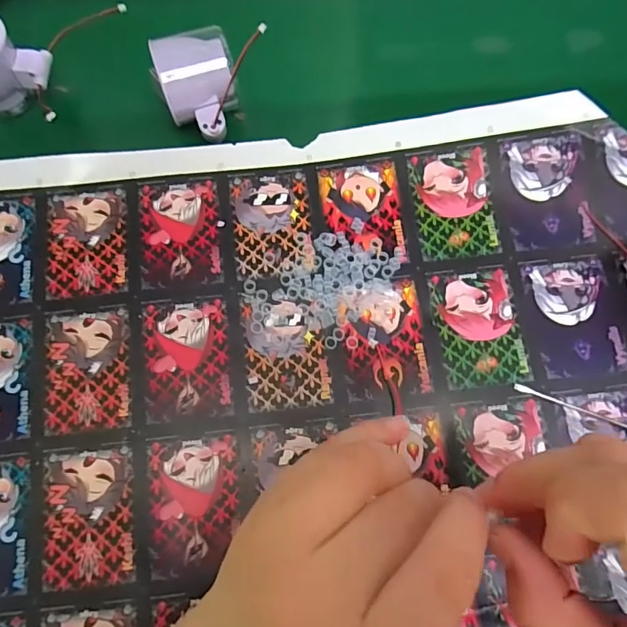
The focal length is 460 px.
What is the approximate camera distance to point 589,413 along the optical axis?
30.6 centimetres

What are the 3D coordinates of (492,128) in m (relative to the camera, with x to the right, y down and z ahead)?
(0.130, -0.135, 0.339)

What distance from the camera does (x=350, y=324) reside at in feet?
1.041

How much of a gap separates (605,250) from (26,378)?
412 millimetres

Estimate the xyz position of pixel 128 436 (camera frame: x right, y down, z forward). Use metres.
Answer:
(-0.121, 0.080, 0.292)

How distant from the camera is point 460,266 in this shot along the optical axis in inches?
13.04

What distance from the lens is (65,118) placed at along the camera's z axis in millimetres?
579

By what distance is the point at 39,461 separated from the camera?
288mm

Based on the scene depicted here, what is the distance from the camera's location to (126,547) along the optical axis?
276 mm

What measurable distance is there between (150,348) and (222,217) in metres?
0.108

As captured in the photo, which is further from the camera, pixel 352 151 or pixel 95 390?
pixel 352 151

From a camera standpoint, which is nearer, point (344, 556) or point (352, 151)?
point (344, 556)

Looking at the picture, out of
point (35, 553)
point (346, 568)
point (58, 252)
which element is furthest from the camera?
point (58, 252)

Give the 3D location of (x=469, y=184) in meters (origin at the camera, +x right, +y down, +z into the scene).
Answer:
(0.114, -0.094, 0.341)

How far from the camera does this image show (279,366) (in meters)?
0.309

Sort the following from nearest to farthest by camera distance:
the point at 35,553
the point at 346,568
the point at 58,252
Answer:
the point at 346,568, the point at 35,553, the point at 58,252

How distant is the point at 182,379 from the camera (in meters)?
0.302

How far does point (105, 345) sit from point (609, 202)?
370 millimetres

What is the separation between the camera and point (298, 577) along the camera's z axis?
0.470ft

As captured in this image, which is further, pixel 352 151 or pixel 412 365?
pixel 352 151

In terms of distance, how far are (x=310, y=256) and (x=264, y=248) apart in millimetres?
34

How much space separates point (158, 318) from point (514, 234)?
0.855 feet

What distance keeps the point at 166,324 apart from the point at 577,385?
0.279 m
